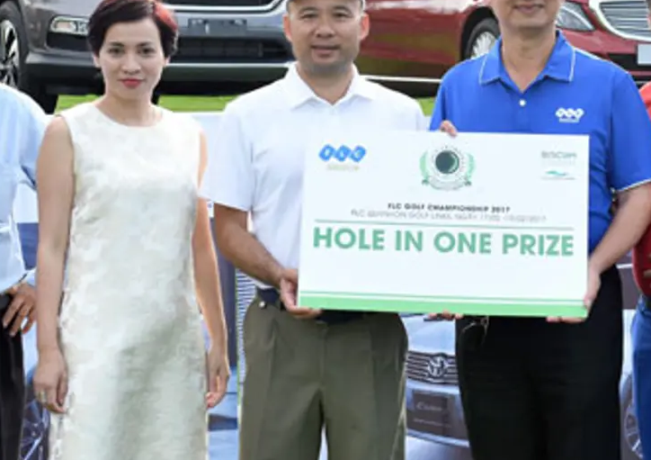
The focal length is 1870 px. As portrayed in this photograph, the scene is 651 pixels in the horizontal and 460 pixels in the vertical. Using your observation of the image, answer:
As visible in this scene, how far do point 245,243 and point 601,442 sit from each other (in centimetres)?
103

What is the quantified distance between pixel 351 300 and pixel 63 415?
76 centimetres

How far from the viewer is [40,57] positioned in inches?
401

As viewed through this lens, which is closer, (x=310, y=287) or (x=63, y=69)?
(x=310, y=287)

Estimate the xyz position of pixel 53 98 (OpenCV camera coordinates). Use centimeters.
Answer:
(-157, -76, 1097)

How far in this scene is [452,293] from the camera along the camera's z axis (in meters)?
4.59

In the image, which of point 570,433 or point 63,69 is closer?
point 570,433

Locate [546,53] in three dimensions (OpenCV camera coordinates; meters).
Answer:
(0.55, -0.44, 4.66)

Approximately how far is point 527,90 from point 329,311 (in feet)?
2.43

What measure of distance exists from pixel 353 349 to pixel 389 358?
0.35 ft

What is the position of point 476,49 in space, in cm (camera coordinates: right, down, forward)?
(107, -128, 1330)

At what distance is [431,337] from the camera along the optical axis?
6989 mm

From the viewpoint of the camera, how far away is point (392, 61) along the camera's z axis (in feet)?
46.1

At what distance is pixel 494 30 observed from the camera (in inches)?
514

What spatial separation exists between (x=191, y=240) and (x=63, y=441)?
59cm

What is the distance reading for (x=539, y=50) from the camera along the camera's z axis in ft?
15.3

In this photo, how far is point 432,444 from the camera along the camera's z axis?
7.06m

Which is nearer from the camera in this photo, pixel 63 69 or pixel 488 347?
pixel 488 347

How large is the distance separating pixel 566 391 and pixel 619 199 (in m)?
0.50

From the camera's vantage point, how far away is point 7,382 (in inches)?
188

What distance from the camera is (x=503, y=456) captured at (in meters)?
4.79
